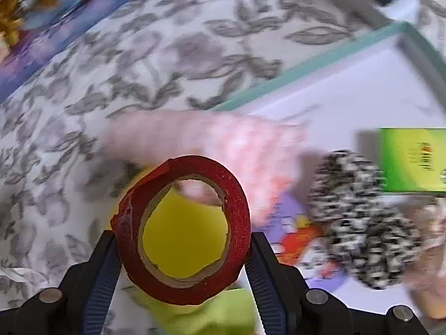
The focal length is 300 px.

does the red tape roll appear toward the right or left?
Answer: left
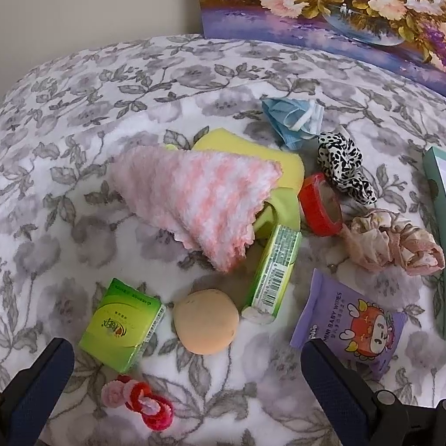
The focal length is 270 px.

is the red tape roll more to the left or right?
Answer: right
